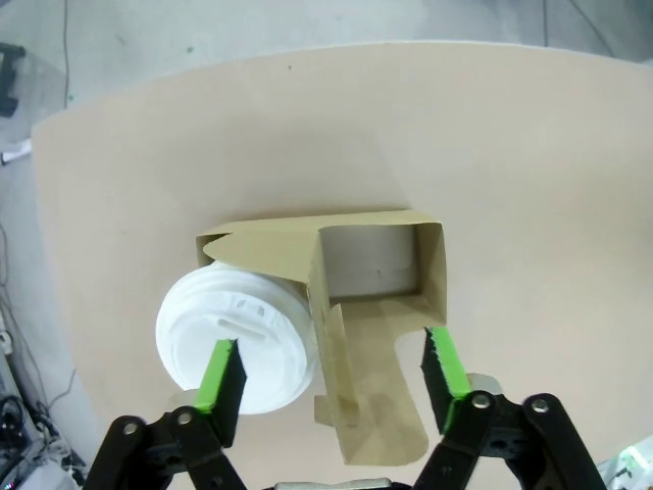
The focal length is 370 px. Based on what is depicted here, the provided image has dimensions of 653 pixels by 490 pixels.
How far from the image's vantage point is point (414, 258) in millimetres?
351

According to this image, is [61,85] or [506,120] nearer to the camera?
[506,120]

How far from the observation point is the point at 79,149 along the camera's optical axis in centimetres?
32.7

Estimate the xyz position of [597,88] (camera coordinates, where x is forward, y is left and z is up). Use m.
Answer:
(0.321, -0.319, 0.190)

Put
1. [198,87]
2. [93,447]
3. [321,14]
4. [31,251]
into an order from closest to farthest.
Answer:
[198,87] → [321,14] → [31,251] → [93,447]

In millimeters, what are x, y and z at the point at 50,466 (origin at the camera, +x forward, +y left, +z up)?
(1268, 1412, -1103)

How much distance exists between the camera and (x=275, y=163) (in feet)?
1.099

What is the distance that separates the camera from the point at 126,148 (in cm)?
32.9

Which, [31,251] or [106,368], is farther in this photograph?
[31,251]

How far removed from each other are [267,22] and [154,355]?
1.235 metres

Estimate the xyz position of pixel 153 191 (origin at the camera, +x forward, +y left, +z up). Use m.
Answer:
(0.337, 0.171, 0.059)

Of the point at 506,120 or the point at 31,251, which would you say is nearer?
the point at 506,120

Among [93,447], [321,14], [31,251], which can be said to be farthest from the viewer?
[93,447]

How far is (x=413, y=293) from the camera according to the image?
1.167 feet

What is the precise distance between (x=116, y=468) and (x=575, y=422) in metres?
0.547

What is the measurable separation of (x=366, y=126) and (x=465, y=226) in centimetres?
13.7

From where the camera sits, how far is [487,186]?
0.341m

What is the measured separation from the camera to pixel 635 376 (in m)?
0.384

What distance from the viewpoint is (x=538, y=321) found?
1.198ft

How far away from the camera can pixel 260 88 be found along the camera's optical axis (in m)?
0.322

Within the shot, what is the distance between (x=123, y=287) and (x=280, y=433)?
9.29 inches

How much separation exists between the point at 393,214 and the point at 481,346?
0.594 feet

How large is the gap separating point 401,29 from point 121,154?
1186 millimetres
